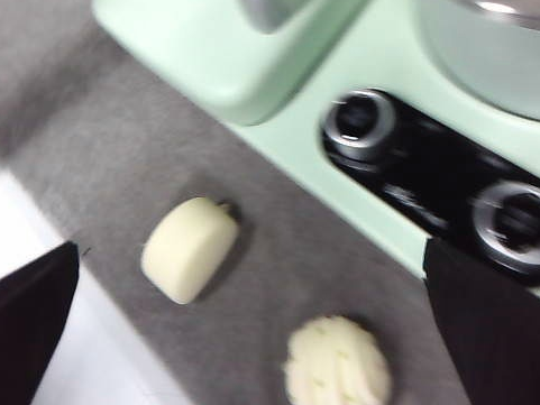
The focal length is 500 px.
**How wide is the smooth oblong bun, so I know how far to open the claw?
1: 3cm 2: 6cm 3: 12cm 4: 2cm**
2: 6cm

